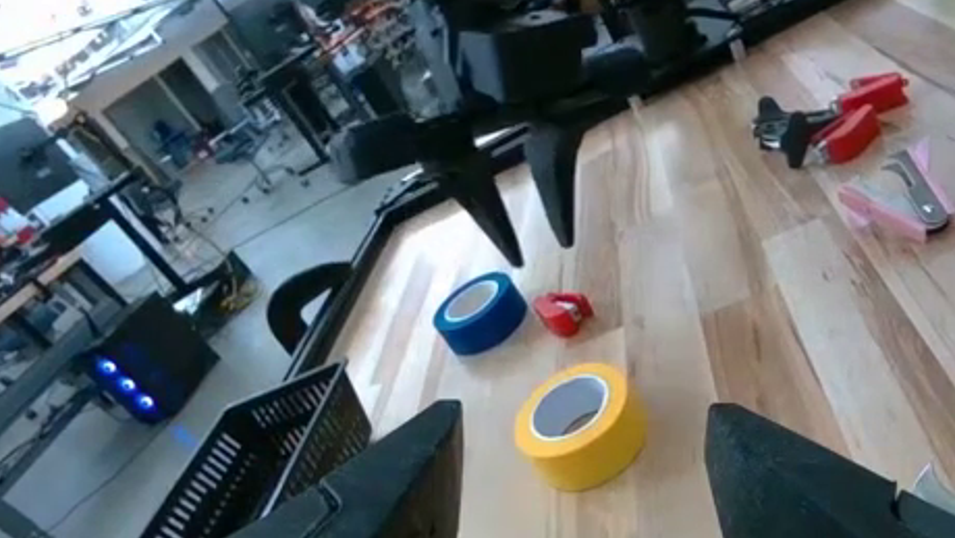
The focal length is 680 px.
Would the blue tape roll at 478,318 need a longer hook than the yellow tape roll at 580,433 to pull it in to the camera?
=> Yes.
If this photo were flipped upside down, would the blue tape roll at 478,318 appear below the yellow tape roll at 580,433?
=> Yes.
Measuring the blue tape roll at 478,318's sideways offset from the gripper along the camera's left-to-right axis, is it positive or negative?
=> Negative.
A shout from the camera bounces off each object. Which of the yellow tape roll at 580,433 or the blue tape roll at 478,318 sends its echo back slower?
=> The blue tape roll.
